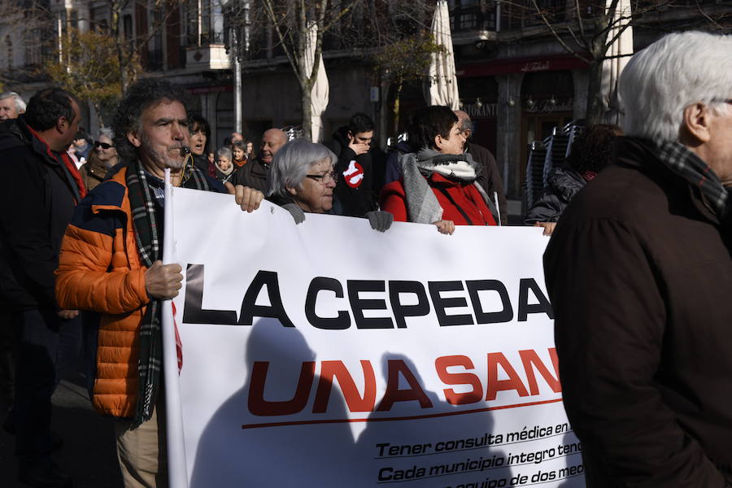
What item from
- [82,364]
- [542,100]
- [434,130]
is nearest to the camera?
[434,130]

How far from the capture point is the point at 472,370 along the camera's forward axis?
3.31 meters

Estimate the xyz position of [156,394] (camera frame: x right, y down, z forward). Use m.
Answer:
(-0.68, 0.49, 2.67)

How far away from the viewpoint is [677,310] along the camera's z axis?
1642mm

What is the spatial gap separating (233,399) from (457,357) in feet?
3.16

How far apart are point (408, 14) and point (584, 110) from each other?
5.04 metres

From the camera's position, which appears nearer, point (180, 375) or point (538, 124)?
point (180, 375)

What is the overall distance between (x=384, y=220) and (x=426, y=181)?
2.77 ft

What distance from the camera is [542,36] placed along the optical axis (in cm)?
2123

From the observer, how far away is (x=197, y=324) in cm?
284

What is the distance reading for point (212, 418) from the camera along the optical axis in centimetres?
279

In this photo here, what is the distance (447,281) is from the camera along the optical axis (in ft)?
11.4

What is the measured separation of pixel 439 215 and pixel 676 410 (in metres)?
2.36

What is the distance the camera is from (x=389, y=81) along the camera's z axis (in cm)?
2367

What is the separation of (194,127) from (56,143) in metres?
1.81

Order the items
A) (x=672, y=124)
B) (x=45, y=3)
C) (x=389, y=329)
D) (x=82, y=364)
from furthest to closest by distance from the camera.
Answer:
(x=45, y=3)
(x=82, y=364)
(x=389, y=329)
(x=672, y=124)

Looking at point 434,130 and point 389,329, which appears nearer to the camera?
point 389,329

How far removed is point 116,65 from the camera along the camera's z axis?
2683 cm

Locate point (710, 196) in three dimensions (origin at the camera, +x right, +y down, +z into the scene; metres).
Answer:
(0.70, -0.10, 1.68)

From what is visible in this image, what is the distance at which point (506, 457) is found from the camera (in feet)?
10.5

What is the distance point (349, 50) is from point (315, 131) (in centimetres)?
1074

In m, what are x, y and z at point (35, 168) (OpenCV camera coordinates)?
(-1.66, -0.38, 4.11)
